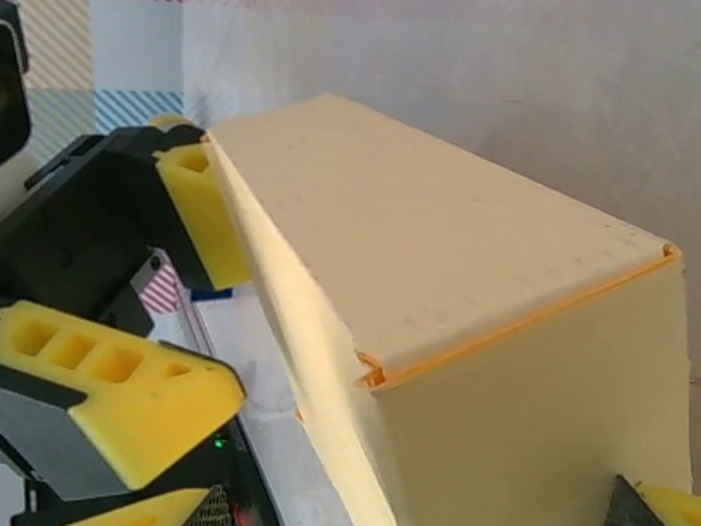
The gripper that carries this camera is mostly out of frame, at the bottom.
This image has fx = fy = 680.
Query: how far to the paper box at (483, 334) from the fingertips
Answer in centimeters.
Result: I estimate 3.4 cm.
